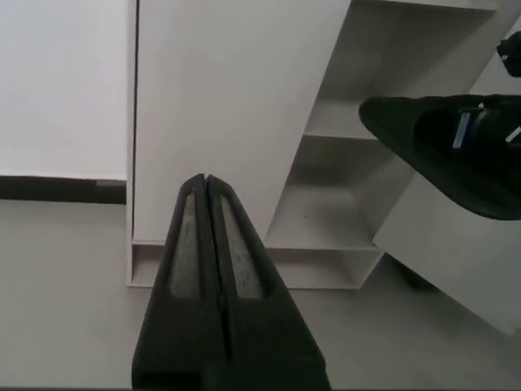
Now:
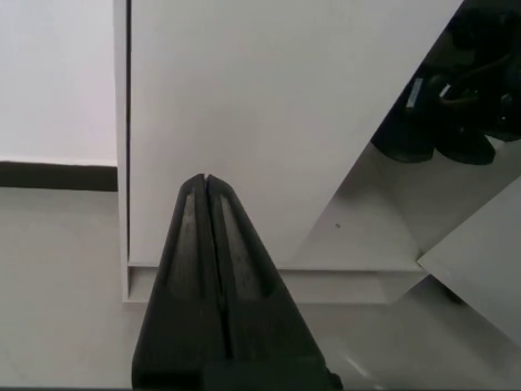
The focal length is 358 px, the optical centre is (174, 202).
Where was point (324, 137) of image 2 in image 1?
[276, 127]
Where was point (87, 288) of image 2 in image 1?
[98, 277]
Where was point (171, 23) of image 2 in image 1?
[170, 48]
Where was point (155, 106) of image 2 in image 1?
[160, 104]
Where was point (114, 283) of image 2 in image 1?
[121, 273]
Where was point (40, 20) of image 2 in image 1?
[68, 61]
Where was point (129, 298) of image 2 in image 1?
[132, 281]
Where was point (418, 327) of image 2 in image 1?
[382, 307]
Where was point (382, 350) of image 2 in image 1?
[352, 325]
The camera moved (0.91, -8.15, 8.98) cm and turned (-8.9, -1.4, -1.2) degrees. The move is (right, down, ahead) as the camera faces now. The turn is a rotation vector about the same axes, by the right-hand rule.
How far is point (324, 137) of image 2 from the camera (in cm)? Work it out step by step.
In image 1: (276, 127)
Lens distortion: small
Without the rotation = (276, 127) rotated by (8.9, 1.4, 1.2) degrees = (293, 68)
Parallax in y = 68 - 137 = -69 px
Pixels from centre = 68 - 202 = -134 px
Depth = (focal length · move down - pixels from centre · move ahead) / parallax = (358 · (-8.15) - (-134) · 8.98) / (-69) = (-2917.7 - (-1203.32)) / (-69) = -1714.38 / (-69) = 24.8 cm
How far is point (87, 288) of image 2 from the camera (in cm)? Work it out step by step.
In image 1: (98, 277)
Lens distortion: small
Without the rotation = (98, 277) rotated by (8.9, 1.4, 1.2) degrees = (108, 219)
Parallax in y = 219 - 288 = -69 px
Pixels from centre = 219 - 202 = 17 px
Depth = (focal length · move down - pixels from centre · move ahead) / parallax = (358 · (-8.15) - 17 · 8.98) / (-69) = (-2917.7 - 152.66) / (-69) = -3070.36 / (-69) = 44.5 cm
